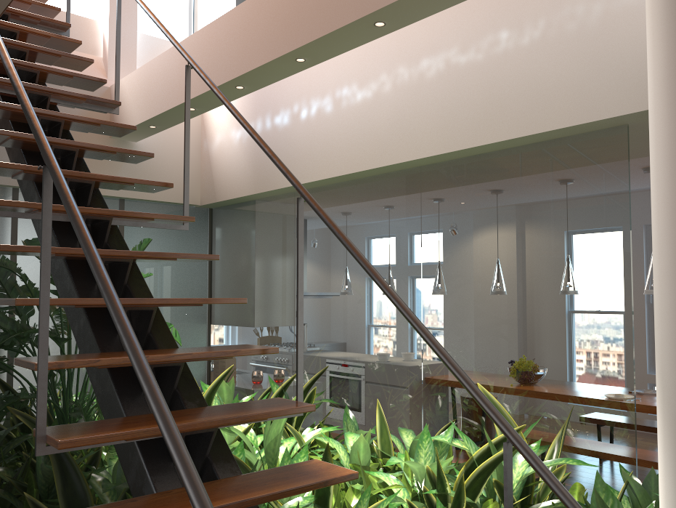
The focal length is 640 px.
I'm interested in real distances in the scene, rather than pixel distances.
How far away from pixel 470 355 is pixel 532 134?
1169 mm

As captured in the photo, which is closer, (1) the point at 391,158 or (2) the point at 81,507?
(2) the point at 81,507

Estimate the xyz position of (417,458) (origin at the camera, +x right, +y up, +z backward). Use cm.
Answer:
(34, -86, -269)

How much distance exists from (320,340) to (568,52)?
2360 millimetres

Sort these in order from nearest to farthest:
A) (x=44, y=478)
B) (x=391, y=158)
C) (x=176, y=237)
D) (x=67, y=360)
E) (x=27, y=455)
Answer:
(x=67, y=360)
(x=44, y=478)
(x=27, y=455)
(x=391, y=158)
(x=176, y=237)

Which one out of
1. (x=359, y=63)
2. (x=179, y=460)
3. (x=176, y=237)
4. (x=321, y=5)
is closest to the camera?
(x=179, y=460)

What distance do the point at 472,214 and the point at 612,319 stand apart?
0.92 meters

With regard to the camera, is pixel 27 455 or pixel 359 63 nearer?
pixel 27 455

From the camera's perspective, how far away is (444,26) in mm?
3394

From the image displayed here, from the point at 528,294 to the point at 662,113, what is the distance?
149 centimetres

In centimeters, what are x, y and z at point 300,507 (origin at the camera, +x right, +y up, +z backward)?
(-13, -89, -226)

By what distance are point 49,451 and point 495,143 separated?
2374 mm

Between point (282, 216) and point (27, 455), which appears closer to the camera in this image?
point (27, 455)

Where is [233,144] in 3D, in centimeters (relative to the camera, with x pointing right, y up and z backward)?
(-80, 84, -497)

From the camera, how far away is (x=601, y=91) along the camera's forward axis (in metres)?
2.71

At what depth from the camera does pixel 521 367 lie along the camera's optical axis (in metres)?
3.12

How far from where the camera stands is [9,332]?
3.08 metres

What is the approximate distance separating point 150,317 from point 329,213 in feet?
7.42

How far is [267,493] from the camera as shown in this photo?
165 centimetres

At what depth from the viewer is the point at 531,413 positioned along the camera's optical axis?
307cm

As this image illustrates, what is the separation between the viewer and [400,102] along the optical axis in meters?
3.62

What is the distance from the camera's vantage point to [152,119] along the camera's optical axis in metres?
4.35

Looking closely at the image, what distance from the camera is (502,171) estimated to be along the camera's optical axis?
10.7 ft
